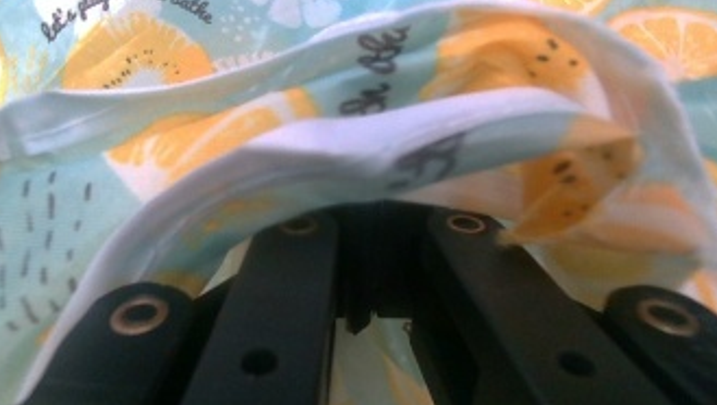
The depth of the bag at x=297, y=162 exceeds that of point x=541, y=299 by 2.3cm.
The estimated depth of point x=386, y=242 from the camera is 9.5cm.
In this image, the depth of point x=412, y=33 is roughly 10.6cm.
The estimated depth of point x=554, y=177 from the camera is 10.0cm.
